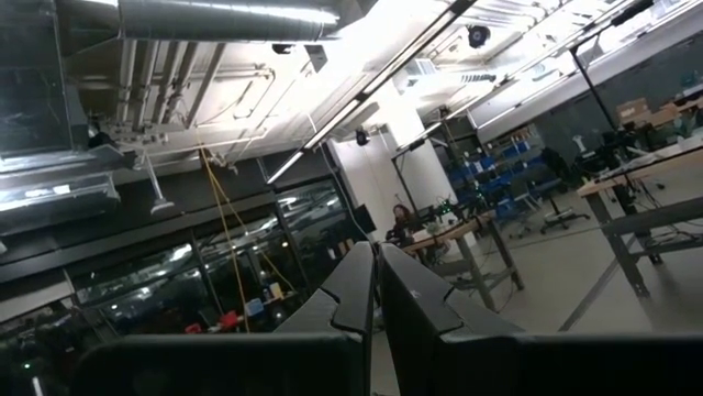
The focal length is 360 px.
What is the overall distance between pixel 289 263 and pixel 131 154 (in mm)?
2475

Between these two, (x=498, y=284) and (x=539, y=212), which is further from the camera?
(x=539, y=212)

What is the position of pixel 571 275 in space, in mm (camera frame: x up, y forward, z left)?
(-770, 3498, -2183)

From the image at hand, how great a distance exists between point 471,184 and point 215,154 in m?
3.727

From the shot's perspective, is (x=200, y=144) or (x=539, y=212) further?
(x=539, y=212)

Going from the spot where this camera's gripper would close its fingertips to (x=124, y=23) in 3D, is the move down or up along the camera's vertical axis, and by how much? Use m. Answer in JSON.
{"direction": "up", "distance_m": 0.997}

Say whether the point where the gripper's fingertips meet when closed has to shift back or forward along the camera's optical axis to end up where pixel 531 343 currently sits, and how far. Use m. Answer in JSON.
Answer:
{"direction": "back", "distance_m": 0.072}

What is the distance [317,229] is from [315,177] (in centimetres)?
83.8

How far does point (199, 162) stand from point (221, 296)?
182.0 centimetres

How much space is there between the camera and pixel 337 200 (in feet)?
18.666

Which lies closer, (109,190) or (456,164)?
(109,190)

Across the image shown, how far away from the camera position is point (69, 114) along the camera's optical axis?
273.5cm

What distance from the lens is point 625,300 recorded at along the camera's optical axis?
2659mm

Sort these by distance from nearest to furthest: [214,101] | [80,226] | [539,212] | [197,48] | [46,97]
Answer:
1. [46,97]
2. [197,48]
3. [214,101]
4. [80,226]
5. [539,212]

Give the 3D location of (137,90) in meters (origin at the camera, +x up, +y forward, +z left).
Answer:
(0.965, 3.222, 1.927)

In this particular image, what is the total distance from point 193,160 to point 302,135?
5.069ft

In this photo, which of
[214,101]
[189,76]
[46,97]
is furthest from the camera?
[214,101]

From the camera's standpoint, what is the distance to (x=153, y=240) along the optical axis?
4628mm

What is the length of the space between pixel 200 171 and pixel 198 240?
39.09 inches

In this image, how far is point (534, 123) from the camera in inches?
210.63

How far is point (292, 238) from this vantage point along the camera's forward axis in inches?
207.67

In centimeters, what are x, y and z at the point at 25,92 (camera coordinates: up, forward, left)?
(68.5, 233.1, 213.5)

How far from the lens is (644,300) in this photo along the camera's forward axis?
2.550 meters

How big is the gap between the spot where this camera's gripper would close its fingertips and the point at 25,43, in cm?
282.1

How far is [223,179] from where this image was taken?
516.6cm

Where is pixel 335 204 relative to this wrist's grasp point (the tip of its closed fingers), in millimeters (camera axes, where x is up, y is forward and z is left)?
(-87, 5544, 241)

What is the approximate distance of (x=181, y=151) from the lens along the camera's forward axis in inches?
172.00
